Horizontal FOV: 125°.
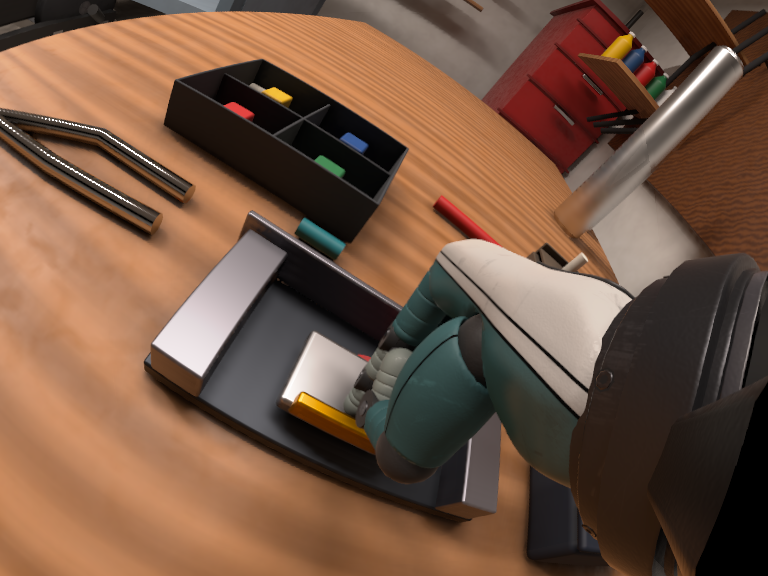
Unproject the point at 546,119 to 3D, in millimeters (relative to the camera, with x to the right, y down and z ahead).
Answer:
(1206, -1250, 2213)

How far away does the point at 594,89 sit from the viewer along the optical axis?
6.229 feet

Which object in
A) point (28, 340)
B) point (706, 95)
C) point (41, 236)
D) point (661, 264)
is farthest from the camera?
point (661, 264)

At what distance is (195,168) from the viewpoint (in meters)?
0.26

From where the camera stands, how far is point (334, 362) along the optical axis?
18.9 centimetres

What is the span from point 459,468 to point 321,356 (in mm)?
107

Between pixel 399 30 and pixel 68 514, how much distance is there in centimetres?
463.6

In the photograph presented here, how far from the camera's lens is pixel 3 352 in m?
0.10

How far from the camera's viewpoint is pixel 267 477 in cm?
15.9

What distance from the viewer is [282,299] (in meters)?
0.22

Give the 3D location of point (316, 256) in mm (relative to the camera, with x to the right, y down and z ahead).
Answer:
(-40, -19, 208)

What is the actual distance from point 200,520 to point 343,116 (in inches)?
16.16

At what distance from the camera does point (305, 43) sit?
0.66 m

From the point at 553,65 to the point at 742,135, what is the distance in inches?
56.72

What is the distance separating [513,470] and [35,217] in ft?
1.34

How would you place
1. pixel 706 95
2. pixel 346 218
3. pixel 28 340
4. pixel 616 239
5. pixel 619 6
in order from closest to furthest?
pixel 28 340
pixel 346 218
pixel 706 95
pixel 616 239
pixel 619 6

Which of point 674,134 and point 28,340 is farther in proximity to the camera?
point 674,134

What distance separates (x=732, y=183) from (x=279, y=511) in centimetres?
178.5

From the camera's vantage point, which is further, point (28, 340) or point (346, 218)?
point (346, 218)

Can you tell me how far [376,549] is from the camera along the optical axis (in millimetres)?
162

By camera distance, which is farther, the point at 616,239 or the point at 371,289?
the point at 616,239

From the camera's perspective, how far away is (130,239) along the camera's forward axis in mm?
189

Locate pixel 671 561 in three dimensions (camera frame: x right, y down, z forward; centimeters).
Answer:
(4.1, 3.9, 2.7)
